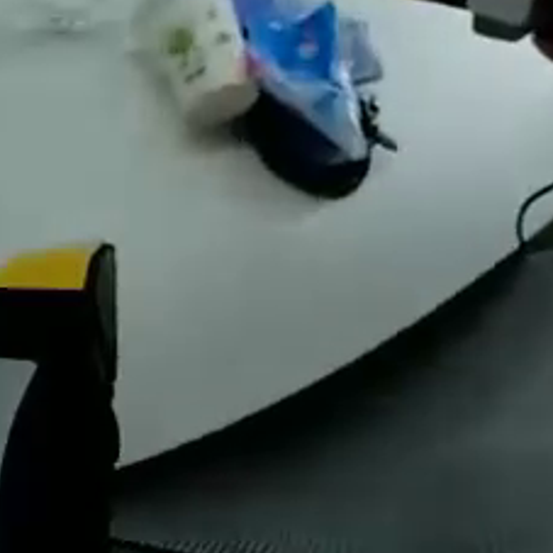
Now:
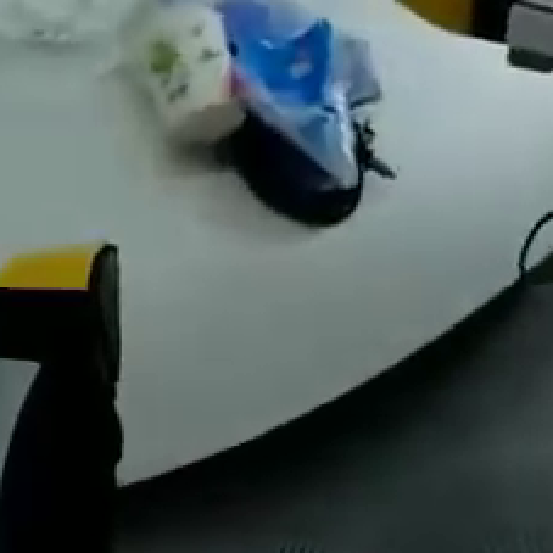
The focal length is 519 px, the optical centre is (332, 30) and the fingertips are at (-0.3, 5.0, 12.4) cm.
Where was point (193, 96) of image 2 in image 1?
[210, 77]
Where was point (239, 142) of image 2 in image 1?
[254, 119]
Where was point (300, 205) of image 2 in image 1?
[312, 178]
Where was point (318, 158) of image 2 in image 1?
[328, 132]
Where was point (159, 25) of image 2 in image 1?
[174, 11]
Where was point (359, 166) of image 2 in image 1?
[367, 140]
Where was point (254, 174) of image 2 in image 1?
[268, 149]
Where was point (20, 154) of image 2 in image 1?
[41, 139]
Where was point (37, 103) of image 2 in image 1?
[57, 89]
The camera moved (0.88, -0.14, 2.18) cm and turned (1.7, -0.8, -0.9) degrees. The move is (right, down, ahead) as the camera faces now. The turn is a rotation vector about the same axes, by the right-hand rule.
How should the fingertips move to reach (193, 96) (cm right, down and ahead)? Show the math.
Match in image 1: (210, 77)
Lens distortion: small
Without the rotation = (210, 77) rotated by (-1.7, 0.8, 0.9) degrees = (216, 91)
Parallax in x = 216 - 193 = 23 px
Pixels from centre = 216 - 332 = -116 px
Depth = (focal length * move right - pixels from centre * move ahead) / parallax = (519 * 0.88 - (-116) * 2.18) / 23 = (456.72 - (-252.88)) / 23 = 709.6 / 23 = 30.9 cm
Right of the camera ≈ -8.6 cm
Down from the camera ≈ 4.1 cm
Offset = (right, down, depth) - fingertips = (-8.6, 4.1, 30.9) - (-0.3, 5.0, 12.4) = (-8.3, -0.9, 18.5) cm
If I closed now, would that point be between the fingertips? no
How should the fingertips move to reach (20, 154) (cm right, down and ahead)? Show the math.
Match in image 1: (41, 139)
Lens distortion: too large to triangulate
Depth by eye ≈ 26.0 cm
Right of the camera ≈ -18.5 cm
Down from the camera ≈ 7.4 cm
Offset = (right, down, depth) - fingertips = (-18.5, 7.4, 26.0) - (-0.3, 5.0, 12.4) = (-18.2, 2.4, 13.6) cm
If I closed now, would that point be between the fingertips? no
